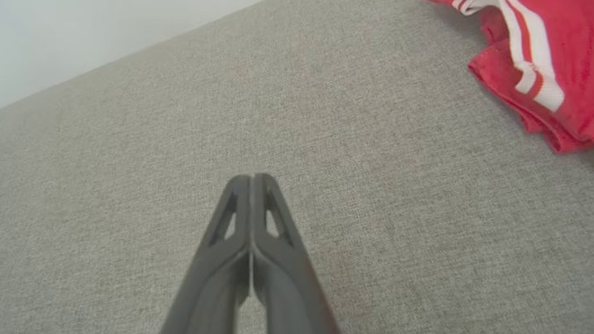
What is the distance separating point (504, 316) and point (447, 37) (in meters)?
0.170

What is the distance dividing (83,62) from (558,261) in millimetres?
649

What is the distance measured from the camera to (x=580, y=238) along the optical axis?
0.511 ft

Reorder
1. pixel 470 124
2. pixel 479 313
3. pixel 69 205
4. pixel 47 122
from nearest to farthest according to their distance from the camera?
pixel 479 313 → pixel 470 124 → pixel 69 205 → pixel 47 122

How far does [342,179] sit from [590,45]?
11.6cm

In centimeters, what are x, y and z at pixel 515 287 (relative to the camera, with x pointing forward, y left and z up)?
(15.2, -8.0, -4.5)

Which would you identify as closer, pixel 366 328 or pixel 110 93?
pixel 366 328

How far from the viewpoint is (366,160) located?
8.17 inches

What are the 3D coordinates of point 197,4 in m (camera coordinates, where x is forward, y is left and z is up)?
(0.560, 0.141, 0.229)

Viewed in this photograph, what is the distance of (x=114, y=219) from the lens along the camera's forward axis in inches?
9.20

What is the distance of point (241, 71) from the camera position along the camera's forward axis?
302 mm

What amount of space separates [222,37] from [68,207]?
199 millimetres

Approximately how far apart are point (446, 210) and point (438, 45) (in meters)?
0.118

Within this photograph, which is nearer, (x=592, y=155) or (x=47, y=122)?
(x=592, y=155)

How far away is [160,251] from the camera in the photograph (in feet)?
0.683

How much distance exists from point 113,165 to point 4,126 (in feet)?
0.718

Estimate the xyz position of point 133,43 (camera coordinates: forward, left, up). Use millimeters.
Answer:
(588, 246, 186)

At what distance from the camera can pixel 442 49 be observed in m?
0.246

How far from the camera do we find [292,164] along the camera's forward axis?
0.219 m

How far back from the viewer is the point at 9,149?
1.127 feet

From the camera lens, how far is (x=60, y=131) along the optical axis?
1.099 ft

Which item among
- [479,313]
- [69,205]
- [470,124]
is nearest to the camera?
[479,313]

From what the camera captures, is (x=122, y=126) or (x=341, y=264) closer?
(x=341, y=264)
